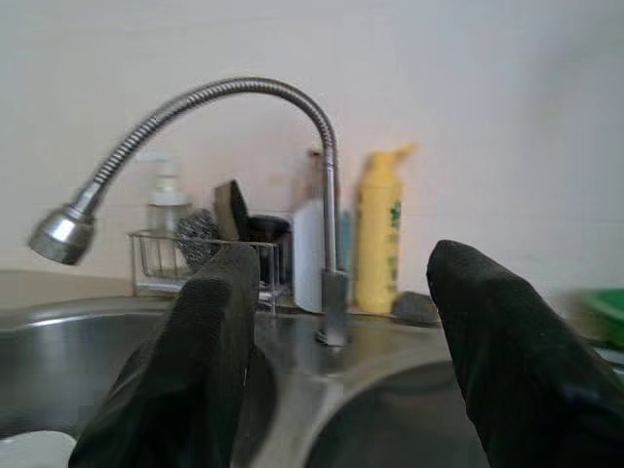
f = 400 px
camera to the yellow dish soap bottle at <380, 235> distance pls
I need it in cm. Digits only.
44.5

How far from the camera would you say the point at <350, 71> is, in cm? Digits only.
47.7

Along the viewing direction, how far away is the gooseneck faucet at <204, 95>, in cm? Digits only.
34.7

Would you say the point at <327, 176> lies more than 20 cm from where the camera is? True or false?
true

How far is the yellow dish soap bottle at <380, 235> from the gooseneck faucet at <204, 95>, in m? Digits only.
0.234

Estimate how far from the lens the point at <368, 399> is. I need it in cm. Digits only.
32.0

